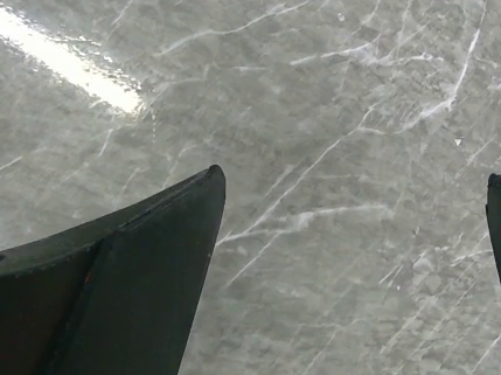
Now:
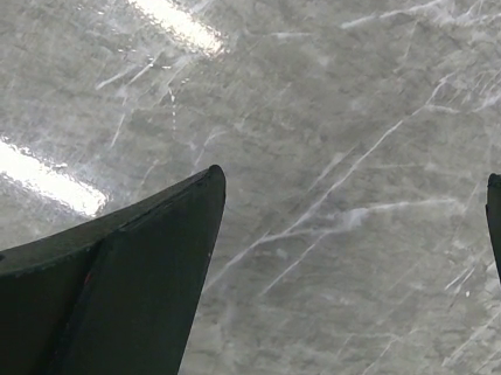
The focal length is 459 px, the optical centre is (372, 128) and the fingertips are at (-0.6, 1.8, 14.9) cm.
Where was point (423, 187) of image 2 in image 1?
[358, 195]
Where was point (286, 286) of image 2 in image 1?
[246, 280]
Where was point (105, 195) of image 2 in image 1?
[92, 198]
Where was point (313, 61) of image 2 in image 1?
[268, 90]
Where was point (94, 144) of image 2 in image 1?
[84, 153]
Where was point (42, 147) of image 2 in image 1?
[39, 155]
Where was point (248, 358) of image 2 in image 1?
[211, 347]
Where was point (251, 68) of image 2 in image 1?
[218, 94]
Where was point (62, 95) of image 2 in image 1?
[60, 111]
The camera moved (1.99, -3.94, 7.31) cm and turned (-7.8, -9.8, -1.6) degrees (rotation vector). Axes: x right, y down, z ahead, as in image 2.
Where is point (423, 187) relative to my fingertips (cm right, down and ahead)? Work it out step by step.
In image 1: (358, 195)
Lens distortion: small
Without the rotation = (358, 195) rotated by (7.8, 9.8, 1.6) degrees = (436, 133)
Parallax in y = 133 - 187 = -54 px
Pixels from centre = 133 - 128 = 5 px
Depth = (focal length * move down - pixels from centre * move ahead) / parallax = (459 * (-3.94) - 5 * 7.31) / (-54) = (-1808.46 - 36.55) / (-54) = -1845.01 / (-54) = 34.2 cm
Right of the camera = (x - centre x) * depth / focal length = (423 - 372) * 34.2 / 459 = 3.8 cm
Down from the camera = (y - centre y) * depth / focal length = (187 - 128) * 34.2 / 459 = 4.4 cm
From the fingertips = (right, down, depth) - fingertips = (3.8, 4.4, 34.2) - (-0.6, 1.8, 14.9) = (4.4, 2.6, 19.3) cm
Between the fingers? no
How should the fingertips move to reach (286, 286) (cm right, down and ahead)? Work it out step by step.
In image 1: (246, 280)
Lens distortion: small
Without the rotation = (246, 280) rotated by (7.8, 9.8, 1.6) degrees = (327, 207)
Parallax in y = 207 - 286 = -79 px
Pixels from centre = 207 - 128 = 79 px
Depth = (focal length * move down - pixels from centre * move ahead) / parallax = (459 * (-3.94) - 79 * 7.31) / (-79) = (-1808.46 - 577.49) / (-79) = -2385.95 / (-79) = 30.2 cm
Right of the camera = (x - centre x) * depth / focal length = (286 - 372) * 30.2 / 459 = -5.7 cm
Down from the camera = (y - centre y) * depth / focal length = (286 - 128) * 30.2 / 459 = 10.4 cm
From the fingertips = (right, down, depth) - fingertips = (-5.7, 10.4, 30.2) - (-0.6, 1.8, 14.9) = (-5.1, 8.6, 15.3) cm
Between the fingers? no
